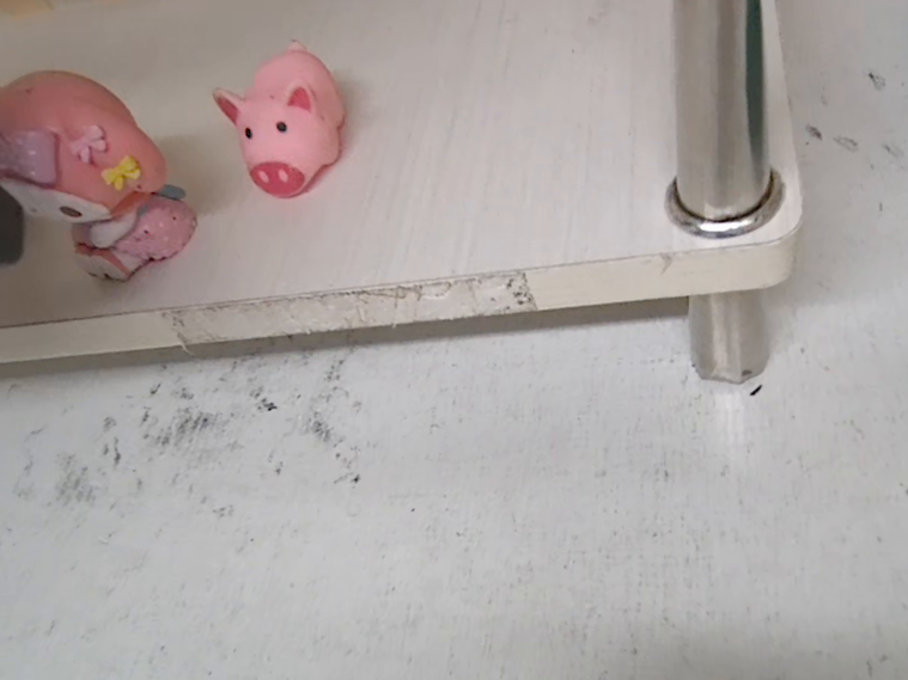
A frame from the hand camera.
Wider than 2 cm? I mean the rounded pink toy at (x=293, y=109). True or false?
True.

